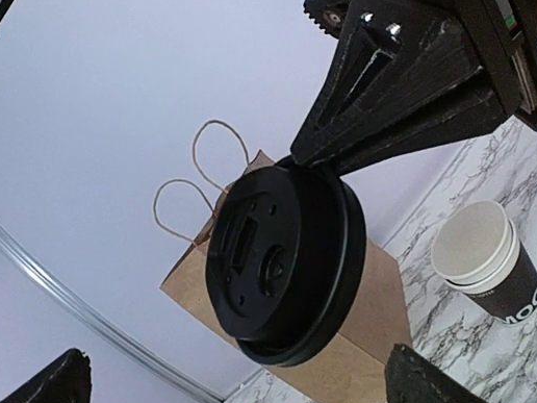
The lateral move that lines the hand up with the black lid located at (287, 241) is 0.017 meters right.
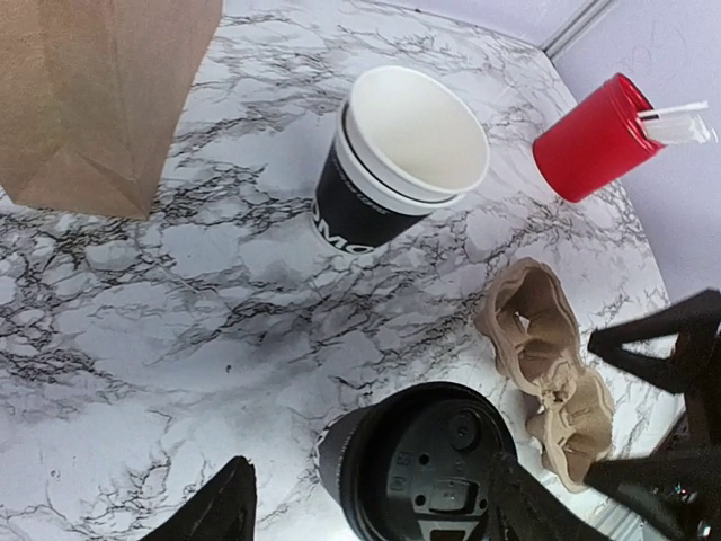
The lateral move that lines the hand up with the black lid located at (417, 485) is 0.018 meters right.
